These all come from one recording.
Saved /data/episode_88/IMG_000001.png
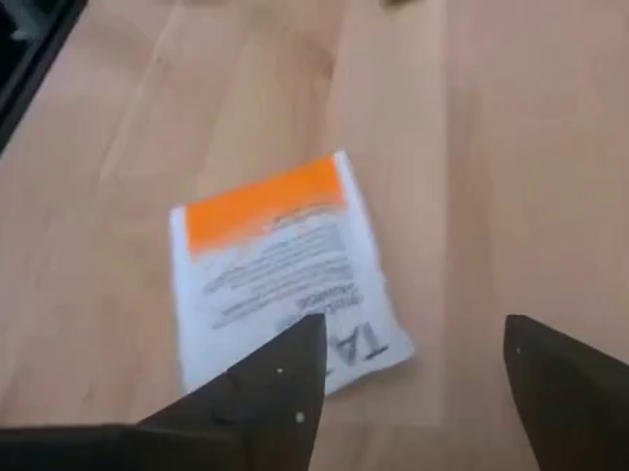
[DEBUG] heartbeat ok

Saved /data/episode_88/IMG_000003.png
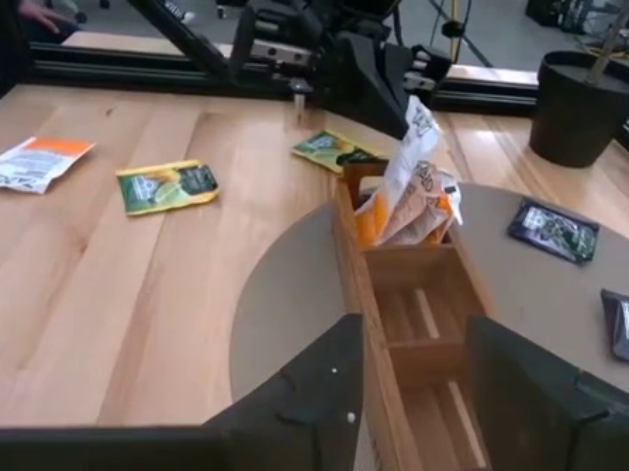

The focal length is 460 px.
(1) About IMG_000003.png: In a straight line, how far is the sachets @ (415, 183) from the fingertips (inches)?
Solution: 8.1 inches.
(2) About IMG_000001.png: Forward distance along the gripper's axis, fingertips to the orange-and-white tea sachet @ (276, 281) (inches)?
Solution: 1.4 inches.
